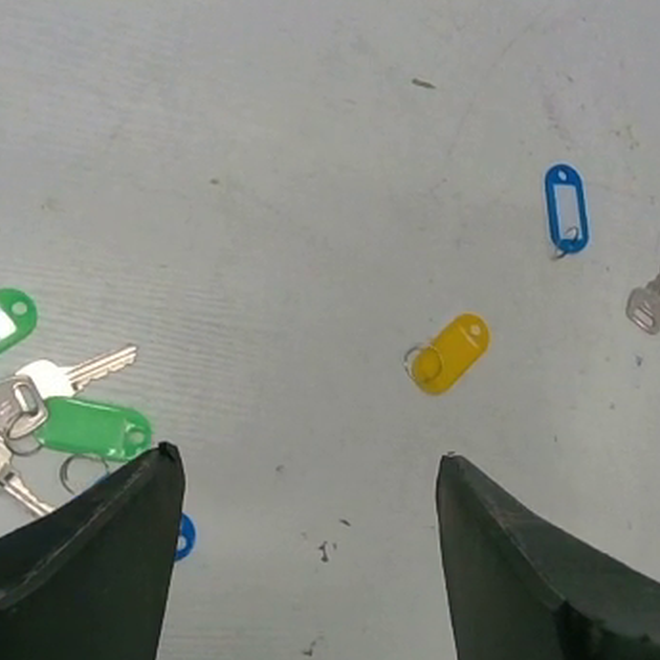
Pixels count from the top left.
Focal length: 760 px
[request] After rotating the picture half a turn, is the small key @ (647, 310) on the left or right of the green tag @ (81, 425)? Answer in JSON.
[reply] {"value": "left"}
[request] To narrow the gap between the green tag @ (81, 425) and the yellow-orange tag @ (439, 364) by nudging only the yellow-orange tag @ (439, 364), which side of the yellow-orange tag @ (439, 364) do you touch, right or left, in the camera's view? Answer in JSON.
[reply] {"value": "right"}
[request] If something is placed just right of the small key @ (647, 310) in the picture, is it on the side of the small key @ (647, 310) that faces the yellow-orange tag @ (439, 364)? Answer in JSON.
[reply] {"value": "no"}
